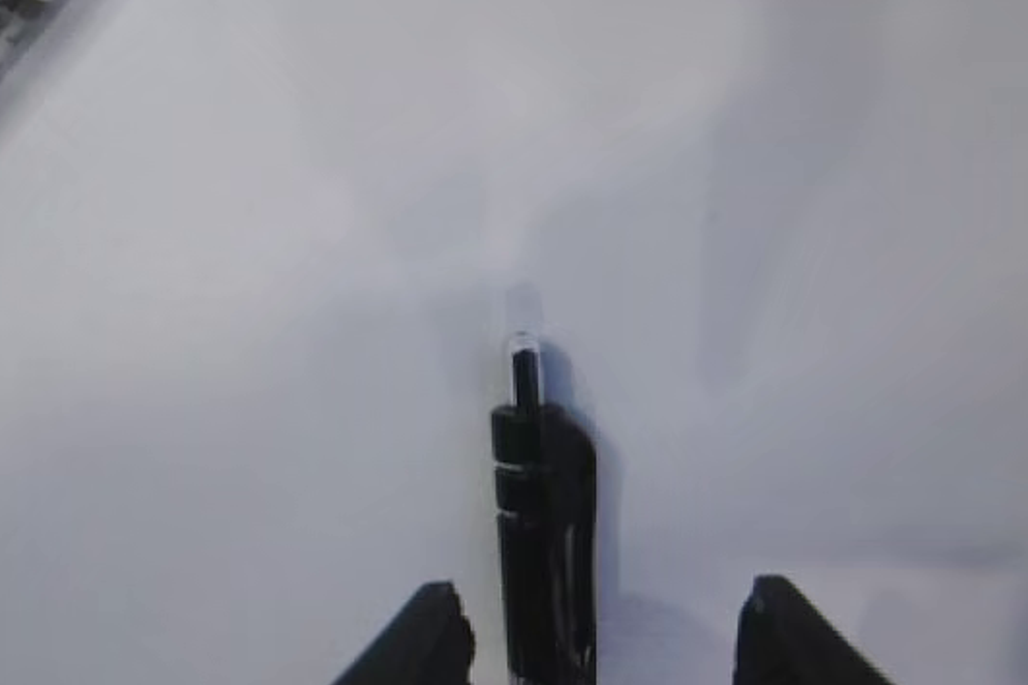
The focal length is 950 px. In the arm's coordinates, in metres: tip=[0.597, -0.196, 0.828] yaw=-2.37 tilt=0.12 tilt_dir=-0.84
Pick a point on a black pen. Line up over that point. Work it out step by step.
Black pen: pixel (544, 453)
Where the gripper would land: (593, 511)
Gap right in the picture ≈ -0.007 m
Gap up in the picture ≈ 0.010 m
Picture right, in the arm's axes = (cos(yaw), sin(yaw)) = (cos(-2.37), sin(-2.37)) = (-0.717, -0.697)
Picture up, in the arm's axes = (-sin(yaw), cos(yaw)) = (0.697, -0.717)
Move = gap right * picture right + gap up * picture up = -0.007 * (-0.717, -0.697) + 0.010 * (0.697, -0.717) = (0.012, -0.002) m
Target = tip + move = (0.597, -0.196) + (0.012, -0.002) = (0.609, -0.198) m
Distance to move = sqrt(0.012^2 + (-0.002)^2) = 0.012 m
Already lined up (within 0.02 m)? 0.012 < 0.02, so yes
